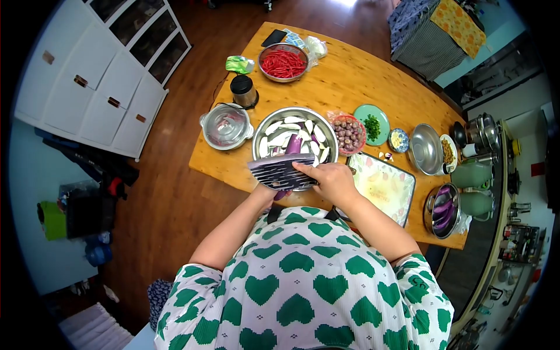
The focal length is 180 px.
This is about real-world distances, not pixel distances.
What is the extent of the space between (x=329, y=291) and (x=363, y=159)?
0.613m

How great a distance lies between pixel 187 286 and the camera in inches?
8.70

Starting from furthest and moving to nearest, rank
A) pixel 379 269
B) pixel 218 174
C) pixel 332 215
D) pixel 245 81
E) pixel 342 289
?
1. pixel 218 174
2. pixel 245 81
3. pixel 332 215
4. pixel 379 269
5. pixel 342 289

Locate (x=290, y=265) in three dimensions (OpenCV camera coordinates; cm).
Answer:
(0.7, 13.8, 22.7)

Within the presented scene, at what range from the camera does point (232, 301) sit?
182 millimetres

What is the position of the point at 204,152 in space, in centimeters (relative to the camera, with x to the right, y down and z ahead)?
(-33.6, -6.0, 69.8)

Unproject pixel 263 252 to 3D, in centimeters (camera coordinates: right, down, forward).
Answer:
(-3.5, 13.8, 26.8)

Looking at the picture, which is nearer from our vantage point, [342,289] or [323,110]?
[342,289]

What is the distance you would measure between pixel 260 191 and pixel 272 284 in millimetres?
244

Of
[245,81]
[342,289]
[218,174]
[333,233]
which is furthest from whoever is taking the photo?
[218,174]

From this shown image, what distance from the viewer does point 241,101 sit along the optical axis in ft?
2.250

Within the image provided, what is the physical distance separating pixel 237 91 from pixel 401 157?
2.598ft

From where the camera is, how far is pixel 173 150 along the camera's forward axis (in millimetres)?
1422

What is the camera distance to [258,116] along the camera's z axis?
72.7cm

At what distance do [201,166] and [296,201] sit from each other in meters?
0.411

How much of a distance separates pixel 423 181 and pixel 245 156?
886 millimetres

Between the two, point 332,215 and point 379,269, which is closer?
point 379,269

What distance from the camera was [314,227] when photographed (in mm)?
353

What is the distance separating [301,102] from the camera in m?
0.744

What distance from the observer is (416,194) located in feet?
2.352

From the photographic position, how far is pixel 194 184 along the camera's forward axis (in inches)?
56.02

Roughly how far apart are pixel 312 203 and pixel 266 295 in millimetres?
509

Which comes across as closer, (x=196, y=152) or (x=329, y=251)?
(x=329, y=251)
